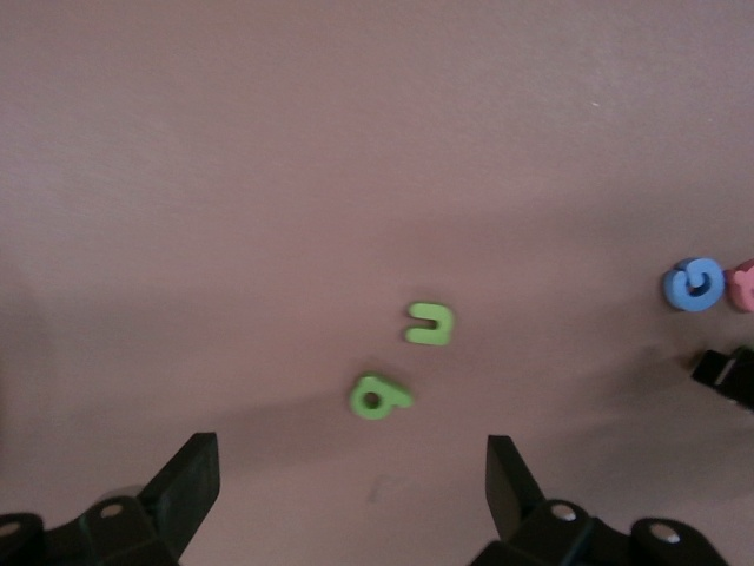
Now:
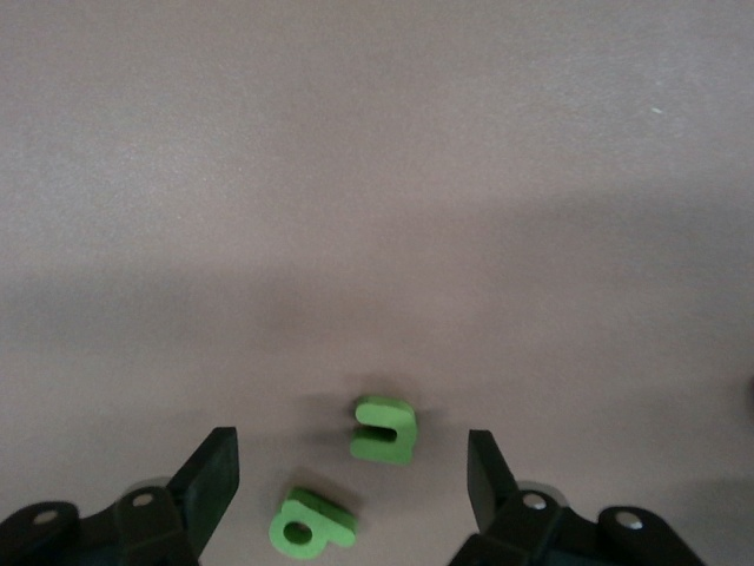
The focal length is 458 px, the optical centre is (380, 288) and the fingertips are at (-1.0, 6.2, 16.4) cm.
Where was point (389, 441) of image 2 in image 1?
[433, 329]
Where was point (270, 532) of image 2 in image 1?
[350, 402]
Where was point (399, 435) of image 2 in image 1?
[441, 325]
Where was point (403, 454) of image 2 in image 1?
[444, 338]
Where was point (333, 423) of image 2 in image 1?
[391, 322]
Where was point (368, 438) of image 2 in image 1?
[418, 327]
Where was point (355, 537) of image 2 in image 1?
[412, 399]
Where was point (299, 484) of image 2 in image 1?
[369, 368]
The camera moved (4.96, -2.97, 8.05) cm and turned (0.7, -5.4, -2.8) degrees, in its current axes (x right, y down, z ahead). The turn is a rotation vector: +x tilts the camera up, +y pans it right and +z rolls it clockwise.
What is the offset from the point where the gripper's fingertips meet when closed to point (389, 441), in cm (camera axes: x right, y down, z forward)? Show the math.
Same point in image 1: (433, 329)
Lens distortion: small
Without the rotation = (433, 329) rotated by (-0.7, 5.4, 2.8) degrees = (475, 339)
Parallax in y = 339 - 441 = -102 px
Pixels from centre = 339 - 288 = 51 px
Depth = (focal length × move down - pixels from centre × move ahead) / parallax = (458 × (-2.97) - 51 × 8.05) / (-102) = (-1360.26 - 410.55) / (-102) = -1770.81 / (-102) = 17.4 cm
Right of the camera = (x - centre x) × depth / focal length = (389 - 380) × 17.4 / 458 = 0.3 cm
Down from the camera = (y - centre y) × depth / focal length = (441 - 288) × 17.4 / 458 = 5.8 cm
From the fingertips = (right, down, depth) - fingertips = (0.3, 5.8, 17.4) - (-1.0, 6.2, 16.4) = (1.3, -0.4, 1.0) cm
Between the fingers? maybe
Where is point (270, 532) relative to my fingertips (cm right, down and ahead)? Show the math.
Same point in image 1: (350, 402)
Lens distortion: small
Without the rotation = (350, 402) rotated by (-0.7, 5.4, 2.8) degrees = (387, 407)
Parallax in y = 407 - 532 = -125 px
Pixels from centre = 407 - 288 = 119 px
Depth = (focal length × move down - pixels from centre × move ahead) / parallax = (458 × (-2.97) - 119 × 8.05) / (-125) = (-1360.26 - 957.95) / (-125) = -2318.21 / (-125) = 18.5 cm
Right of the camera = (x - centre x) × depth / focal length = (270 - 380) × 18.5 / 458 = -4.4 cm
Down from the camera = (y - centre y) × depth / focal length = (532 - 288) × 18.5 / 458 = 9.9 cm
From the fingertips = (right, down, depth) - fingertips = (-4.4, 9.9, 18.5) - (-1.0, 6.2, 16.4) = (-3.4, 3.7, 2.1) cm
Between the fingers? no
